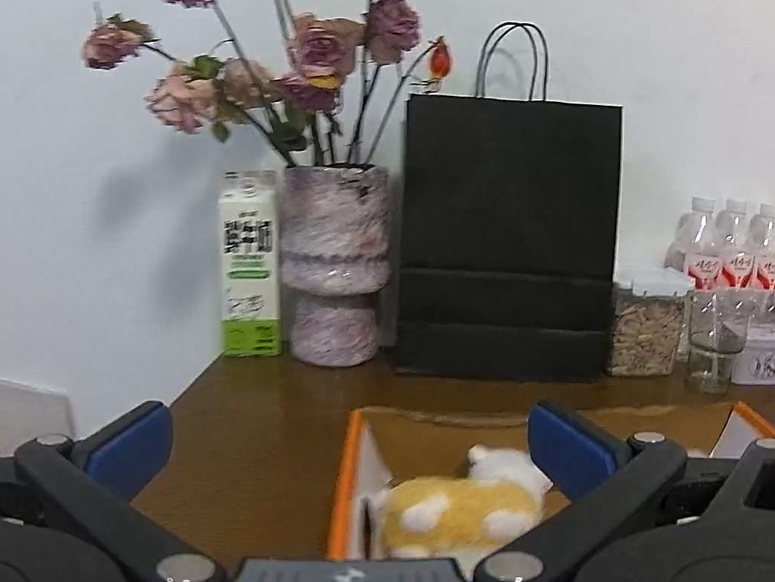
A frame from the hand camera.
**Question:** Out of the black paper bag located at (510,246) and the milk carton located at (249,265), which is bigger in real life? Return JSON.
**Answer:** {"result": "black paper bag"}

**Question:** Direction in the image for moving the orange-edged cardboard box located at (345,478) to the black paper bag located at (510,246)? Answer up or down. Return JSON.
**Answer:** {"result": "up"}

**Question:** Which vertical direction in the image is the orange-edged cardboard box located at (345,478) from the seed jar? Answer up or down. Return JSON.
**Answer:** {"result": "down"}

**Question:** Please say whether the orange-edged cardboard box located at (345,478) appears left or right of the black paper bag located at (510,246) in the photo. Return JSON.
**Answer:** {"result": "left"}

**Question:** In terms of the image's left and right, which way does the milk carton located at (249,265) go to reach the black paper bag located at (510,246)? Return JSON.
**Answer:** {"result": "right"}

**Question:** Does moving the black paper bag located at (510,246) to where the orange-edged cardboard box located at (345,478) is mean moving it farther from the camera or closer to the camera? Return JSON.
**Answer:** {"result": "closer"}

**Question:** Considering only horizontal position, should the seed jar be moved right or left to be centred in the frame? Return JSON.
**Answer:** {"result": "left"}

